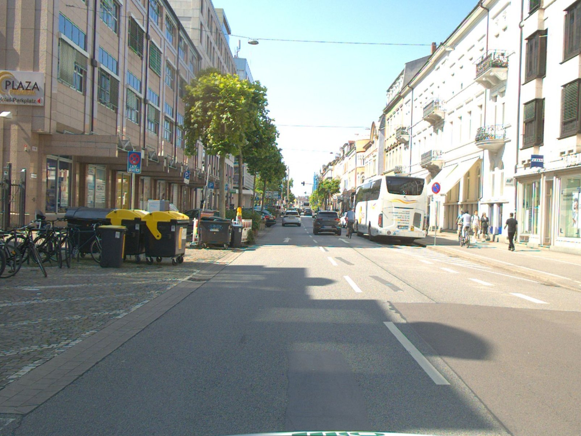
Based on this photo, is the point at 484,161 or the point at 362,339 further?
the point at 484,161

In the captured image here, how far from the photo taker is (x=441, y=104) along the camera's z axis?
1948 inches

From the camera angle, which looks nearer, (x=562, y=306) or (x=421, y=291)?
(x=562, y=306)

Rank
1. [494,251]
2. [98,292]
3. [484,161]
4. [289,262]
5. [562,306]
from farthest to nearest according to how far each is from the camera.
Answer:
[484,161] → [494,251] → [289,262] → [98,292] → [562,306]

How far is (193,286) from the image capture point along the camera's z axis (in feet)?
40.5

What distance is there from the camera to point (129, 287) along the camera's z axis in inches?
465

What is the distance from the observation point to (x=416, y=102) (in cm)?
5957

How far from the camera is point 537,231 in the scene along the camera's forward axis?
2981 centimetres

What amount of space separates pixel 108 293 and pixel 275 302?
128 inches

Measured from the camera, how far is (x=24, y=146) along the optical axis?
84.8ft

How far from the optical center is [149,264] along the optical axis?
1647 centimetres

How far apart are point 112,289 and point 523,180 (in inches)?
1013

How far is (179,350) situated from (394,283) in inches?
279

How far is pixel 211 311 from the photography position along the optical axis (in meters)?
8.96

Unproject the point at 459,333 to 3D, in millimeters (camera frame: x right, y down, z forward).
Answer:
(2128, 1388, 7348)

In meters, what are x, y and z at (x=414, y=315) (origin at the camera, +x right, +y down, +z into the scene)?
(1.80, 1.36, 8.50)

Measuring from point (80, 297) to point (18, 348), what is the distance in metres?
3.76

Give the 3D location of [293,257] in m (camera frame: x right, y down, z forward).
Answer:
(0.12, 1.26, 19.78)

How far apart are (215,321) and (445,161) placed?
4233 cm

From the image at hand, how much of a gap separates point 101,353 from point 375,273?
9.22 meters

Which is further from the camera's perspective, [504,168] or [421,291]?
[504,168]

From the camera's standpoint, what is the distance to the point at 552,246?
1063 inches

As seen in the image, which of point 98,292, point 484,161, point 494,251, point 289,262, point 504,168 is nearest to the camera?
point 98,292
